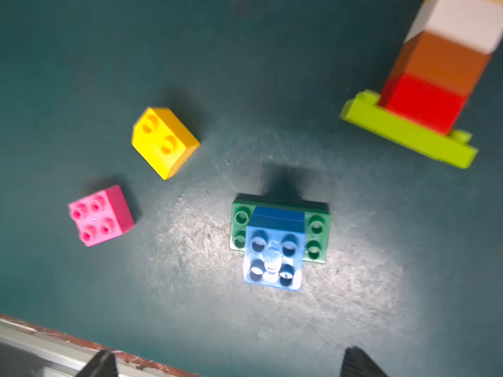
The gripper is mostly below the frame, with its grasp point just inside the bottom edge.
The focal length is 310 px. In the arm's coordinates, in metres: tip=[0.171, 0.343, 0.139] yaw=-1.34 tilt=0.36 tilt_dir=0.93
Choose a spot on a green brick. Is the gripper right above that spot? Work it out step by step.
Green brick: pixel (318, 218)
Spot straight below the gripper: (256, 262)
Offset right in the image ≈ 0.034 m
Offset up in the image ≈ 0.017 m
Image right, in the arm's axes = (cos(yaw), sin(yaw)) = (cos(-1.34), sin(-1.34)) = (0.229, -0.973)
Image up, in the arm's axes = (-sin(yaw), cos(yaw)) = (0.973, 0.229)
Move = offset right * image right + offset up * image up = 0.034 * (0.229, -0.973) + 0.017 * (0.973, 0.229) = (0.024, -0.029) m
Target = tip + move = (0.171, 0.343) + (0.024, -0.029) = (0.195, 0.314) m
Distance to move = sqrt(0.024^2 + (-0.029)^2) = 0.038 m
Lined up (within 0.02 m)? 0.038 >= 0.02, so no
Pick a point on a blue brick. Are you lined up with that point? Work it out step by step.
Blue brick: pixel (275, 236)
Spot straight below the gripper: (256, 262)
Offset right in the image ≈ 0.010 m
Offset up in the image ≈ 0.015 m
Image right, in the arm's axes = (cos(yaw), sin(yaw)) = (cos(-1.34), sin(-1.34)) = (0.229, -0.973)
Image up, in the arm's axes = (-sin(yaw), cos(yaw)) = (0.973, 0.229)
Move = offset right * image right + offset up * image up = 0.010 * (0.229, -0.973) + 0.015 * (0.973, 0.229) = (0.017, -0.006) m
Target = tip + move = (0.171, 0.343) + (0.017, -0.006) = (0.188, 0.337) m
Distance to move = sqrt(0.017^2 + (-0.006)^2) = 0.018 m
Lined up (within 0.02 m)? 0.018 < 0.02, so yes
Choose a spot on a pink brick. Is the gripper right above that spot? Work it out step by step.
Pink brick: pixel (100, 213)
Spot straight below the gripper: (256, 262)
Offset right in the image ≈ -0.116 m
Offset up in the image ≈ 0.013 m
Image right, in the arm's axes = (cos(yaw), sin(yaw)) = (cos(-1.34), sin(-1.34)) = (0.229, -0.973)
Image up, in the arm's axes = (-sin(yaw), cos(yaw)) = (0.973, 0.229)
Move = offset right * image right + offset up * image up = -0.116 * (0.229, -0.973) + 0.013 * (0.973, 0.229) = (-0.014, 0.116) m
Target = tip + move = (0.171, 0.343) + (-0.014, 0.116) = (0.157, 0.459) m
Distance to move = sqrt((-0.014)^2 + 0.116^2) = 0.117 m
Lined up (within 0.02 m)? 0.117 >= 0.02, so no
